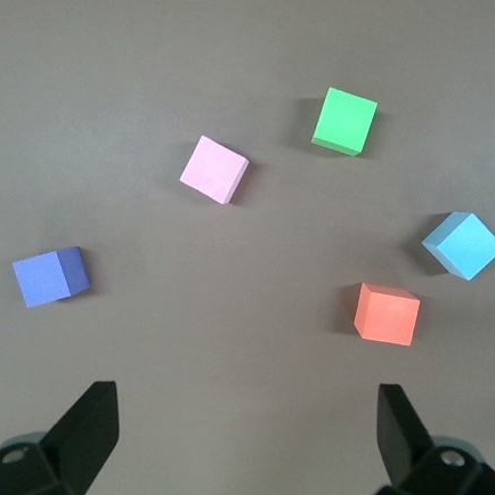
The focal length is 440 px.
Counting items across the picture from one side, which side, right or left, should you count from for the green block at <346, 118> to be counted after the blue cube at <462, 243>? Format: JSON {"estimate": "right"}
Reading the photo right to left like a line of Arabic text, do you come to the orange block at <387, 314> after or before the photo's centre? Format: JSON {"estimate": "before"}
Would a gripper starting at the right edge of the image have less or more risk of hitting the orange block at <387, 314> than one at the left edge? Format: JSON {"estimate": "more"}
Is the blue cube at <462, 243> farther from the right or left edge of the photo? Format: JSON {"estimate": "left"}
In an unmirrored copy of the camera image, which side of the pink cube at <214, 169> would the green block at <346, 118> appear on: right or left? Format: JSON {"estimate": "right"}
